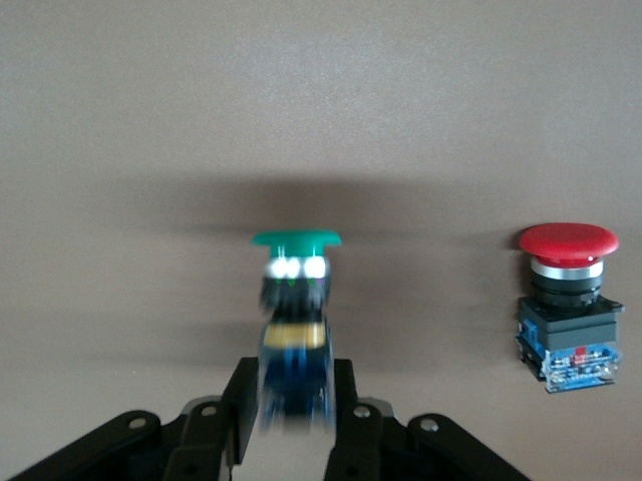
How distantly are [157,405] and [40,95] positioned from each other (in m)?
0.175

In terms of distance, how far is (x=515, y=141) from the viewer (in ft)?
0.611

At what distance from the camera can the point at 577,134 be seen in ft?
0.607

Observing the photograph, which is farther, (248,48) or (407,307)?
(407,307)

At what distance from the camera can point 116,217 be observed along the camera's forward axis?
0.199 meters

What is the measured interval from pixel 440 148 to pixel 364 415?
5.08 inches

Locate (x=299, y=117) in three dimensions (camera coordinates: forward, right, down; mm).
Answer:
(185, -11, -59)

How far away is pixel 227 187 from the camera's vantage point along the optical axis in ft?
0.636

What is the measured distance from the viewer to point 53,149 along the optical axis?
0.625ft

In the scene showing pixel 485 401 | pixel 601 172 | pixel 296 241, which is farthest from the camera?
pixel 485 401

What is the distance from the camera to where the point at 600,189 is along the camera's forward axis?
0.627ft

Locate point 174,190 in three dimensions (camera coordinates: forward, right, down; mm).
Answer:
(195, -75, -26)

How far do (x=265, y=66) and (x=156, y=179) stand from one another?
0.077m

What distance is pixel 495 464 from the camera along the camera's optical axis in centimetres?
9.4

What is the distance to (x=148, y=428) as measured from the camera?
108 mm

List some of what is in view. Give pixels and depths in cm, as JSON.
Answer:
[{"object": "red-looking capped button", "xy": [566, 302], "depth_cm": 18.1}, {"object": "green-capped button", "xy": [295, 302], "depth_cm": 16.7}]

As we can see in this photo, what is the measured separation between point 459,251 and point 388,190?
0.160 feet

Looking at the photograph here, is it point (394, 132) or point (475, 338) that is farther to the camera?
point (475, 338)
